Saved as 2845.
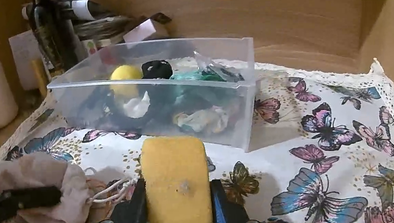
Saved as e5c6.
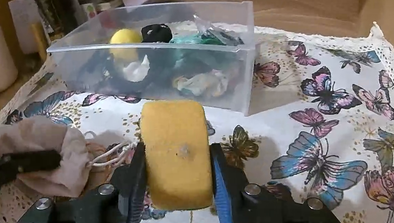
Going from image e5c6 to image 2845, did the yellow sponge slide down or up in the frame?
Down.
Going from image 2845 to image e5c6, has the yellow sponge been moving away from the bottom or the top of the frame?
The bottom.
